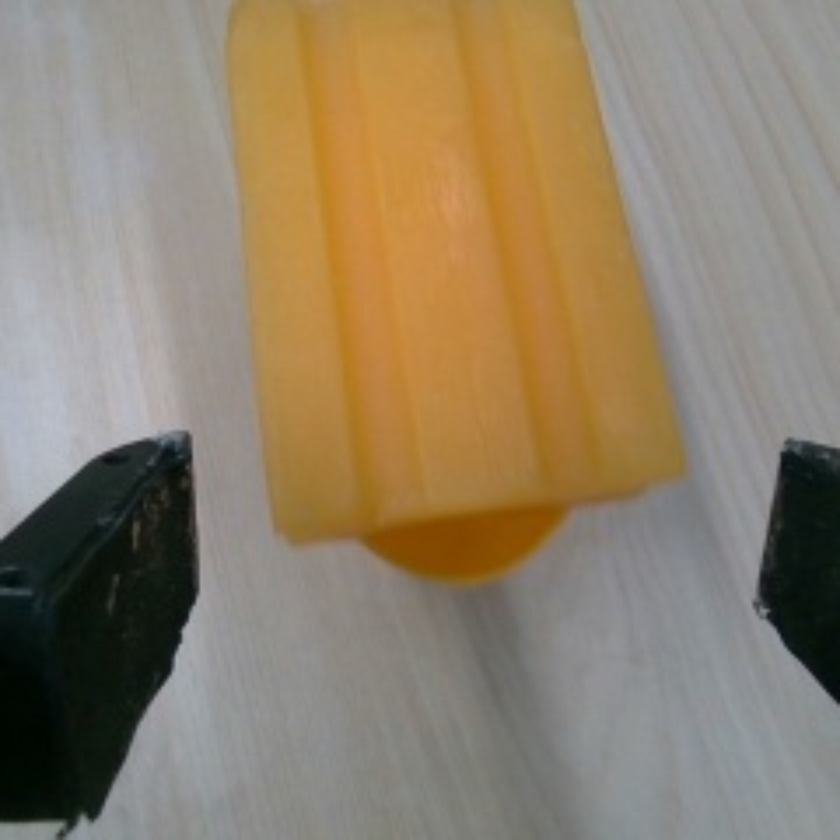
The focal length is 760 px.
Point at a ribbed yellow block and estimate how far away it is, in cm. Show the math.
Position in the image: (463, 393)
Opposite edges: (253, 300), (636, 264)
Span in pixels = √((636 - 253)² + (300 - 264)²) = 385 px
Real span ≈ 7.0 cm
Distance from the camera = focal length × real span / span in pixels = 760 × 7.0 / 385 = 13.8 cm
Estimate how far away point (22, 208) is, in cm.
23.1
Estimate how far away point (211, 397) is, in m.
0.22
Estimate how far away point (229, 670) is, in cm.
20.1
